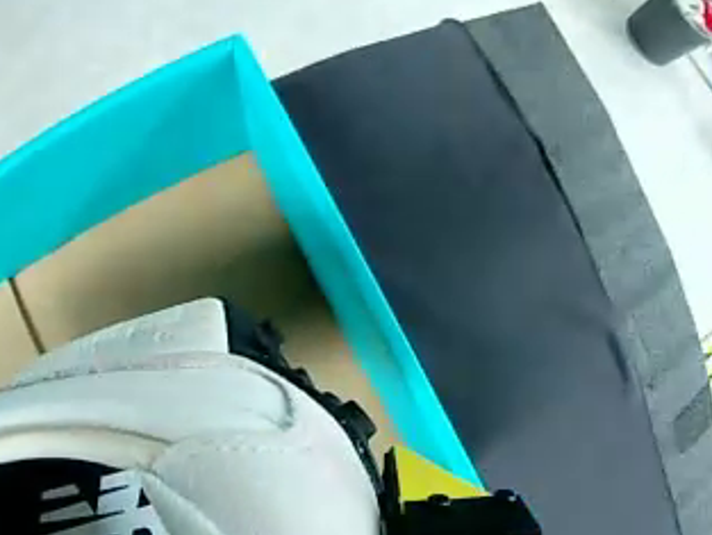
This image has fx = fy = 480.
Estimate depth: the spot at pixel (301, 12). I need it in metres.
roughly 1.170 m

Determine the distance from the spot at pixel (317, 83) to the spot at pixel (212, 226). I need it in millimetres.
roughly 136 mm

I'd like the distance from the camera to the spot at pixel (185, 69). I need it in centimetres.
roughly 19.2 cm

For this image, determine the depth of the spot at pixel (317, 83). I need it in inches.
roughly 13.7 in

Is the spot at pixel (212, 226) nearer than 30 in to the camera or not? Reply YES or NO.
YES

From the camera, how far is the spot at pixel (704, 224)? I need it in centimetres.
roughly 130.5 cm

